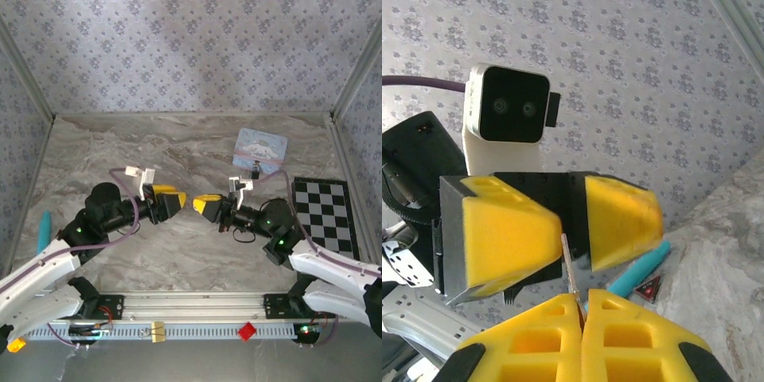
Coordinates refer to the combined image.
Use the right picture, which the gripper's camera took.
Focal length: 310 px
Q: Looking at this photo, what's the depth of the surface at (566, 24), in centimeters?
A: That's 67.3 cm.
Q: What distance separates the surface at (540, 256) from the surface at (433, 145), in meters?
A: Estimated: 0.164 m.
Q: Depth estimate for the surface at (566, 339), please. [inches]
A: It's about 2.6 in away.
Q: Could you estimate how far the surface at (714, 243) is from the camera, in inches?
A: I'd say 21.7 in.
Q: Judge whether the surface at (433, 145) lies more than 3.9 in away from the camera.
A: Yes
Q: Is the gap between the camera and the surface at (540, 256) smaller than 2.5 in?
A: No
